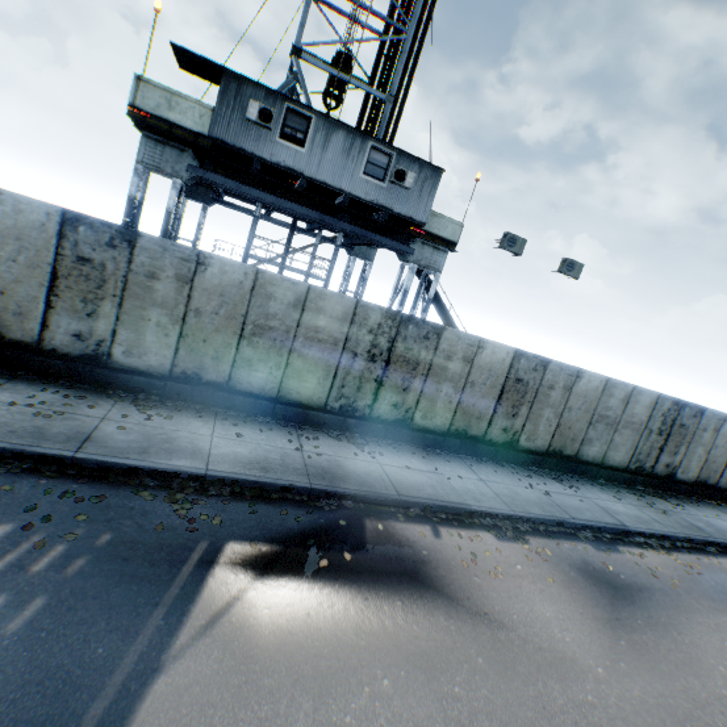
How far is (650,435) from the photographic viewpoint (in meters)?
14.2

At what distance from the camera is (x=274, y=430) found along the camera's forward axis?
989 cm

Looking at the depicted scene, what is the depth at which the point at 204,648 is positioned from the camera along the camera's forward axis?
451 centimetres

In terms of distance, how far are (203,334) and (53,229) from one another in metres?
3.32

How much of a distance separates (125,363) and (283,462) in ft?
13.5

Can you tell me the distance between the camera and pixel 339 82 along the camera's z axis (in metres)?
17.6

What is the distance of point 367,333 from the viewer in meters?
10.6

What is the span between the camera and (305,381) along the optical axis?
10481mm

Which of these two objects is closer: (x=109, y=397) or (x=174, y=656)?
(x=174, y=656)

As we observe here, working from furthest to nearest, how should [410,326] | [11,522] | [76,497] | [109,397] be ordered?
[410,326] → [109,397] → [76,497] → [11,522]

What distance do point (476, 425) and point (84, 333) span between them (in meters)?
9.91

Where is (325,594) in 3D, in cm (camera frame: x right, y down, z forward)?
(-49, 309, 571)

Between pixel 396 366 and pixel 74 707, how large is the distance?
27.9 ft

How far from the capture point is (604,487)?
13.5 m

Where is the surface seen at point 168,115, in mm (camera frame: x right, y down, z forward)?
(-5141, -6606, 11293)

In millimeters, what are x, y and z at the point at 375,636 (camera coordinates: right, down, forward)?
(159, 3381, 5277)

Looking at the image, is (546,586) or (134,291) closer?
(546,586)

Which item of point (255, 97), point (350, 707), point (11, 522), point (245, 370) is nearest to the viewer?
point (350, 707)

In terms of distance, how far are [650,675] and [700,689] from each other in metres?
0.80

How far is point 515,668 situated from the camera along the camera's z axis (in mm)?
5429

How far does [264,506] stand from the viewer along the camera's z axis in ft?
23.8

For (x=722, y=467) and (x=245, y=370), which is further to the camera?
(x=722, y=467)

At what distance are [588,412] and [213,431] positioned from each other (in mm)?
11133
